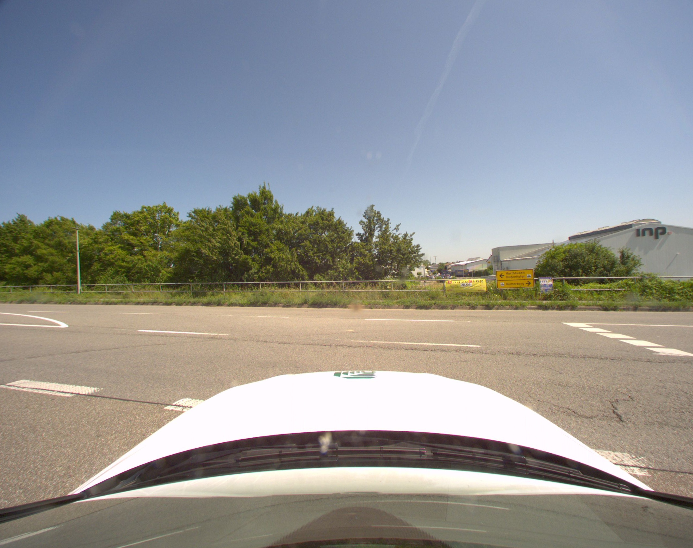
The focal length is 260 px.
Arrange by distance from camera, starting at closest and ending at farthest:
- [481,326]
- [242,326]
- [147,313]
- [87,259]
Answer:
[481,326] → [242,326] → [147,313] → [87,259]

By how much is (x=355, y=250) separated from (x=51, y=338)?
1497 centimetres

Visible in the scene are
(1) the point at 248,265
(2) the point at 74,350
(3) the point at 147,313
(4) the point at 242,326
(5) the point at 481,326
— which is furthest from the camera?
(1) the point at 248,265

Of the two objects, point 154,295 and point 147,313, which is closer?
point 147,313

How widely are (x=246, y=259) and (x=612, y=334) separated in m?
19.1

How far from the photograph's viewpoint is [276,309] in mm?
12559

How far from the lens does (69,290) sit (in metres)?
24.0

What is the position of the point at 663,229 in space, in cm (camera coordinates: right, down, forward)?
(4605, -621, 3824)

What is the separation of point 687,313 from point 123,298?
107 ft

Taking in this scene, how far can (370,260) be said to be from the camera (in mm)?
18247

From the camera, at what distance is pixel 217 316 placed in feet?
33.7

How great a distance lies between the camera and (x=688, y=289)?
12.0 m

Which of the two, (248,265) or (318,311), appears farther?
(248,265)

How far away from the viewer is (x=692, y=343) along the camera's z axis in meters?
5.25

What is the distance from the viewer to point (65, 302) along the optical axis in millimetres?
18840

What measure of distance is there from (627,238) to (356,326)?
5285 centimetres

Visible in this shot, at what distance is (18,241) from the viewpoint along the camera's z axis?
100 feet

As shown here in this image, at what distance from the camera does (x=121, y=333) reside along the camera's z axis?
7370 millimetres

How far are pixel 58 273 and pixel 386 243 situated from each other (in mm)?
34007

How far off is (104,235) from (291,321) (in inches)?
1220

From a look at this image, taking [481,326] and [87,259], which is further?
[87,259]

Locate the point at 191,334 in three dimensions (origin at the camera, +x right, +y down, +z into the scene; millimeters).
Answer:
(-4301, 1633, 6986)

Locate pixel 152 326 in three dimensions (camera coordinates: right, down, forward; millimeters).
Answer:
(-6396, 1716, 8334)
